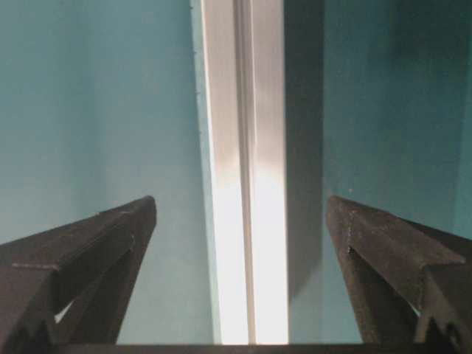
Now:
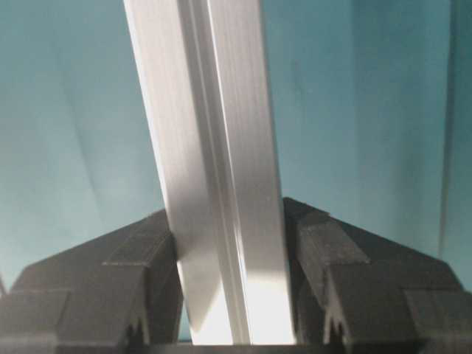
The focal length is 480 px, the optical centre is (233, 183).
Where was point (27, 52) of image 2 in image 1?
out of view
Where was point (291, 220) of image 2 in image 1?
on the gripper
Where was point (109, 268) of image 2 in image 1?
on the gripper
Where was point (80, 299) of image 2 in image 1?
on the gripper
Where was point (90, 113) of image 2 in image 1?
out of view
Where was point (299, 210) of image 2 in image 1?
on the gripper
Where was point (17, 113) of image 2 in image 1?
out of view
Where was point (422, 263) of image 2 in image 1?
on the gripper
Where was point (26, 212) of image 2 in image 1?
out of view
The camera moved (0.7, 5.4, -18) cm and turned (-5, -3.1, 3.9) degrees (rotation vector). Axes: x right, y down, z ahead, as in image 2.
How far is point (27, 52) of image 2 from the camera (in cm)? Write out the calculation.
Match in image 1: out of view, so can't triangulate
Estimated depth ≈ 40.6 cm
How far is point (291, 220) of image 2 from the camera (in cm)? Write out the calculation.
Match in image 1: it moves with the camera, so can't triangulate
Estimated depth ≈ 13.1 cm
